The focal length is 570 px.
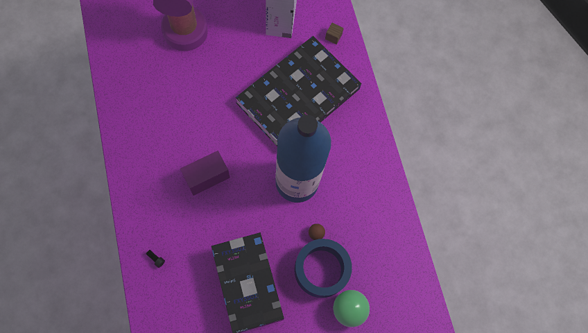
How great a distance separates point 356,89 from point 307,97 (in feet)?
0.361

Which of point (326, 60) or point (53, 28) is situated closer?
point (326, 60)

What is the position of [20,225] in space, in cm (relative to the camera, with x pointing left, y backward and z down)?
(82.0, -170.5, 17.6)

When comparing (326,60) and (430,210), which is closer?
(326,60)

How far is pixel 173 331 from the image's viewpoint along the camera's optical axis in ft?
3.454

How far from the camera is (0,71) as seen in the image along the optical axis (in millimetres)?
1853

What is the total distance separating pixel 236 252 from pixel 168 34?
1.609 ft

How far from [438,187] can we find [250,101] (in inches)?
33.89

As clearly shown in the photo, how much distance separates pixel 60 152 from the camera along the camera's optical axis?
70.04 inches

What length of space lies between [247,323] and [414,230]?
37.7 centimetres

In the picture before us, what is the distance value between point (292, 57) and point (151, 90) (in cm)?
30.4

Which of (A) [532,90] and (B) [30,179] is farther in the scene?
(A) [532,90]

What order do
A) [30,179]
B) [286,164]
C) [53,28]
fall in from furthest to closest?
[53,28], [30,179], [286,164]

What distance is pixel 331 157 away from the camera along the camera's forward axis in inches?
46.05

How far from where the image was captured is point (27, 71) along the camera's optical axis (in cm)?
185.7

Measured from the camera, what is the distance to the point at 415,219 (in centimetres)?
113.8

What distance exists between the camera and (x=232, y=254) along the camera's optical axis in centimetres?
104.3

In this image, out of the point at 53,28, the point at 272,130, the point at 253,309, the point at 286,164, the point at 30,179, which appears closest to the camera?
the point at 286,164

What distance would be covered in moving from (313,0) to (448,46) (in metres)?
0.834

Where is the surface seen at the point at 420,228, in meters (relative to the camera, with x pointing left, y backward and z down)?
(-0.252, -1.133, 0.124)

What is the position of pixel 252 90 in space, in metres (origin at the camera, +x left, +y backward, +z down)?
(0.085, -1.175, -0.157)

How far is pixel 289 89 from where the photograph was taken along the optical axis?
3.869 feet

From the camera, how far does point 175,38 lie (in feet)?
3.927
